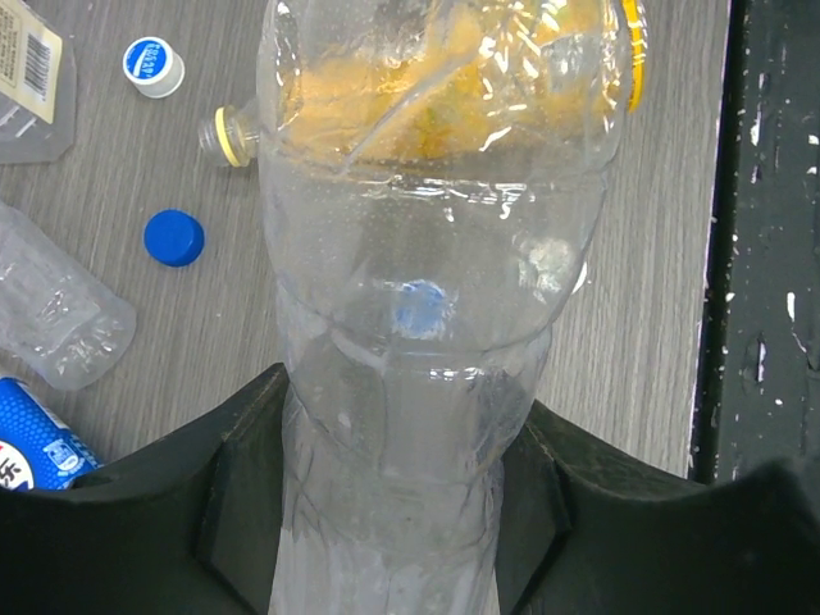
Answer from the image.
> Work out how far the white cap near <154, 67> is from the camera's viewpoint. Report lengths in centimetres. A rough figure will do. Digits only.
31
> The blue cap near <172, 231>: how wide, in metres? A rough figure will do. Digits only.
0.03
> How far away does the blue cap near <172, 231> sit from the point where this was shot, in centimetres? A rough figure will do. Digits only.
30
